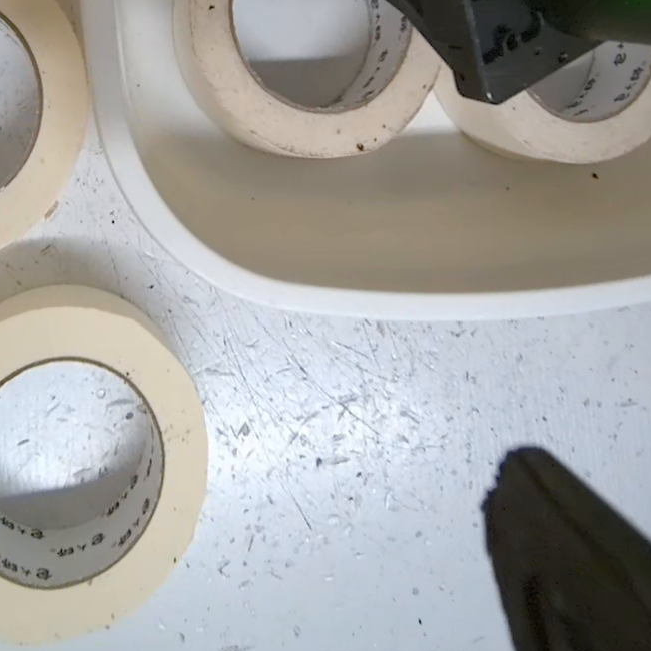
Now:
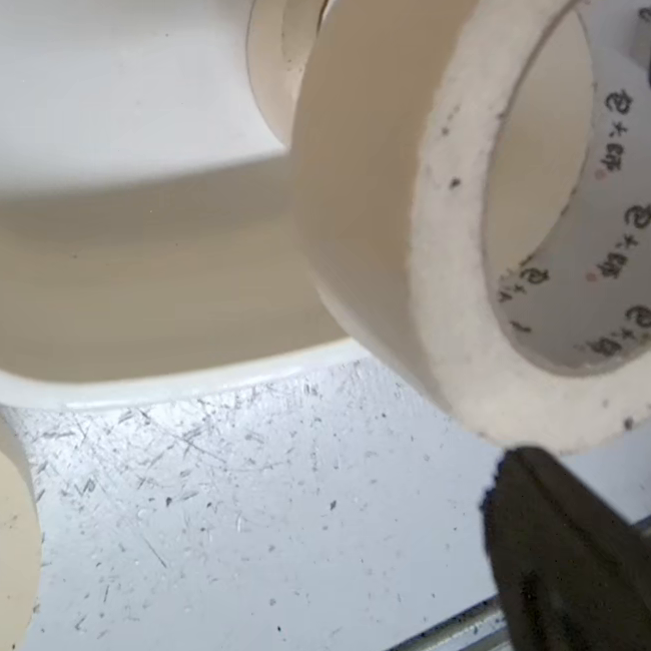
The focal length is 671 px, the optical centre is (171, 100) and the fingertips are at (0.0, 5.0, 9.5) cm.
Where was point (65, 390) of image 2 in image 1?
[268, 285]
